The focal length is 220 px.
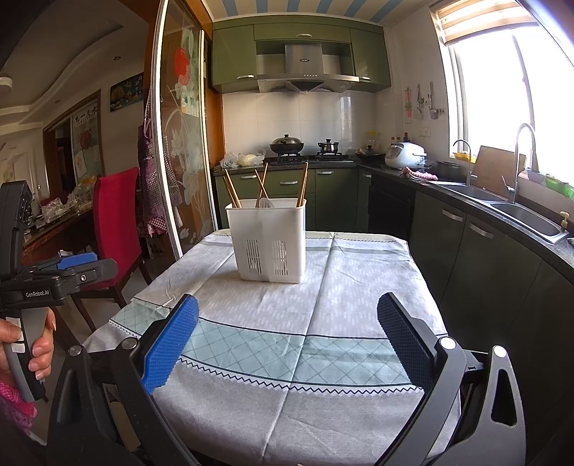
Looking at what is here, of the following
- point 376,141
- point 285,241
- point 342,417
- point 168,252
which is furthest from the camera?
point 376,141

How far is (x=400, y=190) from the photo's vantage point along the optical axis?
116.8cm

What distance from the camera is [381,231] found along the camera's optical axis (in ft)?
4.910

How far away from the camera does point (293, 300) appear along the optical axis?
1.269ft

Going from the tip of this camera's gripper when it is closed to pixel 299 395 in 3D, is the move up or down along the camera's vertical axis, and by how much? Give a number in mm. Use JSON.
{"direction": "down", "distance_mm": 154}

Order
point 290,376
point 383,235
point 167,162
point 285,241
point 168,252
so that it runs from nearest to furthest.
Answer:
1. point 290,376
2. point 285,241
3. point 383,235
4. point 167,162
5. point 168,252

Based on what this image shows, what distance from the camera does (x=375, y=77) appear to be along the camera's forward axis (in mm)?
1606

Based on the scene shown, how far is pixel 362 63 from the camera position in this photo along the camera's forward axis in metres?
1.548

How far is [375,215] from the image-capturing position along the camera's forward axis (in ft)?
5.184

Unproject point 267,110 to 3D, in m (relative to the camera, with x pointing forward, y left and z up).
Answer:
(2.070, 0.185, 1.333)

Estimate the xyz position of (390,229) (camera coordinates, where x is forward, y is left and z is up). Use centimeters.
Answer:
(135.6, -70.3, 4.6)

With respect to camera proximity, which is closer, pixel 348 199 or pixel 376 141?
pixel 348 199

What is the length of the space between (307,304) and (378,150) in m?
2.135

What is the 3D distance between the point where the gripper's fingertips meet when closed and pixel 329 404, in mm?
181

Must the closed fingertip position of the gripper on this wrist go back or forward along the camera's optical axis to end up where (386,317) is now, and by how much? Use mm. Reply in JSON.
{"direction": "back", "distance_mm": 31}

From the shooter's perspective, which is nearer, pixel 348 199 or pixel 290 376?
pixel 290 376

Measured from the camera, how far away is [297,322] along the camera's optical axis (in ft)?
1.104

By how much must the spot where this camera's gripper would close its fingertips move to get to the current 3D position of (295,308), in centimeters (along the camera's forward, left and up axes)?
(23.9, -1.7, -8.7)

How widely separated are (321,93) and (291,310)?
2.386 m

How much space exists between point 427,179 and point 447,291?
2.090 ft

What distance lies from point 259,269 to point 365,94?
250.6cm

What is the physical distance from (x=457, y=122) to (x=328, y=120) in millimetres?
1379

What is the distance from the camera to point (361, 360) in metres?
0.253

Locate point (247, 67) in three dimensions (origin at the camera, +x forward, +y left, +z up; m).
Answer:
(1.554, 0.344, 1.537)

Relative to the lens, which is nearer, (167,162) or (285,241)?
(285,241)

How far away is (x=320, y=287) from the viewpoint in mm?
417

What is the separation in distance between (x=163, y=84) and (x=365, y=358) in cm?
141.1
